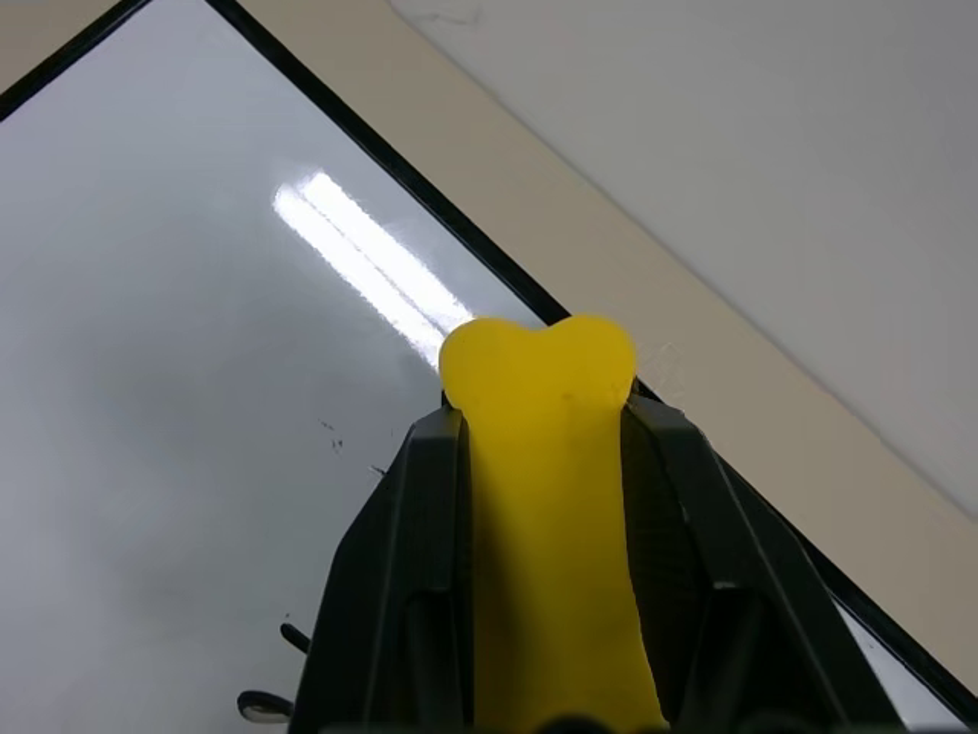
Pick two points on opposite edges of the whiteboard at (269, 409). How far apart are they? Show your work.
True span ≈ 12.8 cm
Endpoints: (269, 64), (269, 690)
Apparent span = 690 − 64 = 626 px
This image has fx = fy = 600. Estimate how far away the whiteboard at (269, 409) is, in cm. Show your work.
Distance = focal length × true span / apparent span = 600 × 12.8 / 626 = 12.3 cm
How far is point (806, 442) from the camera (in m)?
0.123
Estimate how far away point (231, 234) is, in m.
0.126
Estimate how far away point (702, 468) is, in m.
0.072
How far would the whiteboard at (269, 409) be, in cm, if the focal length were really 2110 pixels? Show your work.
Distance = focal length × true span / apparent span = 2110 × 12.8 / 626 = 43.1 cm
